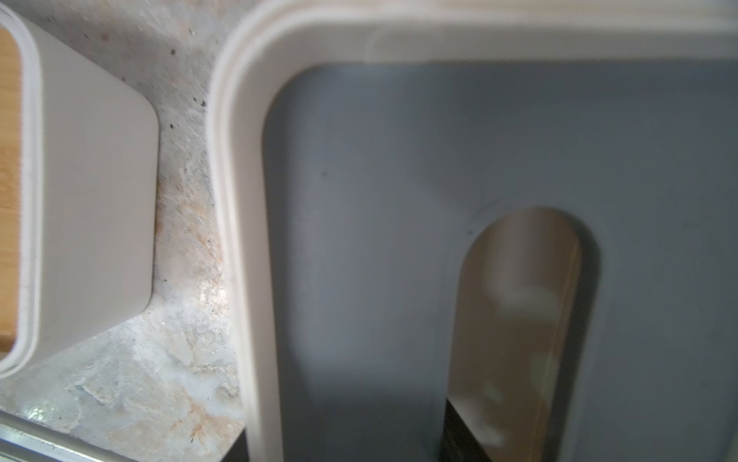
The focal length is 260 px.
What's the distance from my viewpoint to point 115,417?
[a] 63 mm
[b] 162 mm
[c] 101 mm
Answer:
b
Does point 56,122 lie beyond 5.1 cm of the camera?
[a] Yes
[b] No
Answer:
a
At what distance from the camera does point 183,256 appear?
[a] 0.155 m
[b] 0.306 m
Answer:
a
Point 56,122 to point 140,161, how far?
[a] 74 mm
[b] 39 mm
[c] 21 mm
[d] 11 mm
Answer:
b
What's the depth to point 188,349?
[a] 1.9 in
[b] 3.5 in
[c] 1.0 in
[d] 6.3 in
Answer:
d
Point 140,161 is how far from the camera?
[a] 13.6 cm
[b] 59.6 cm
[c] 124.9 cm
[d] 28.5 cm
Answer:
a
